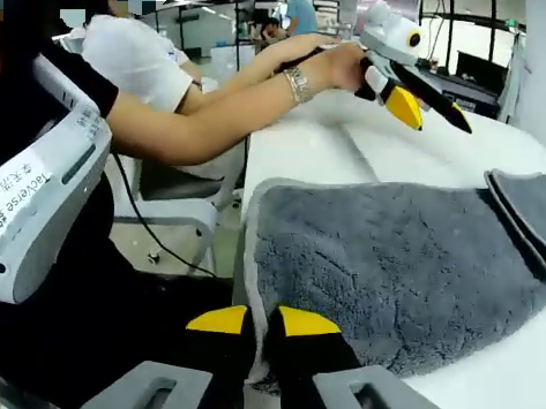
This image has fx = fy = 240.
### From this vantage point, how far off is the metal wristwatch at column 298, row 85?
It's roughly 0.30 meters from the lens.

### Calculate the distance from the metal wristwatch at column 298, row 85 to the surface at column 172, row 25.
6.48 meters

### Which has more distance from the camera: the surface at column 179, row 160 or the surface at column 97, row 175?
It's the surface at column 179, row 160.

### Depth estimate for the surface at column 164, row 175, please.
It's 0.65 meters away.

### farther from camera: the surface at column 384, row 69 than the surface at column 172, row 25? Yes or no?
No

### So how much further back is the surface at column 211, row 191 than the surface at column 396, row 35, then?
0.46 meters more distance.

